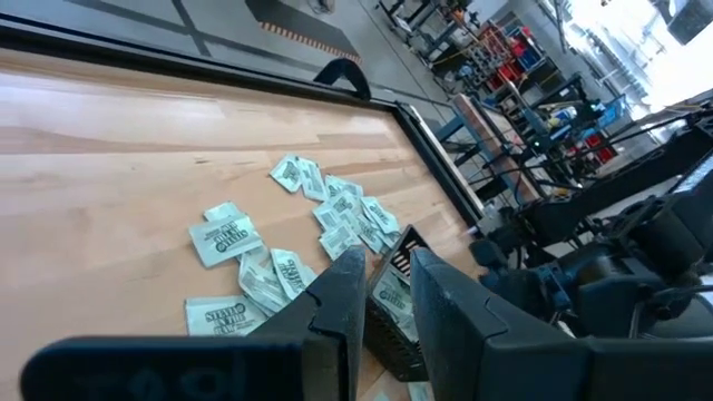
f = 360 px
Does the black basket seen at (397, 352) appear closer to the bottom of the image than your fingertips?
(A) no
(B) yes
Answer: B
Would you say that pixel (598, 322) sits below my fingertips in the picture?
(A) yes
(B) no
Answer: A
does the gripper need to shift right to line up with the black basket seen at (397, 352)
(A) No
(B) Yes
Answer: B
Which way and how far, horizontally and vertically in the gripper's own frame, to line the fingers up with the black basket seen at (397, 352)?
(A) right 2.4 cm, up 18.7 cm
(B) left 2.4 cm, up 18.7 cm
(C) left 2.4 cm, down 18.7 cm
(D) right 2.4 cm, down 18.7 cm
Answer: D
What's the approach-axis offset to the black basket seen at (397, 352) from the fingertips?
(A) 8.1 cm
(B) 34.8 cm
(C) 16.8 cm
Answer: C
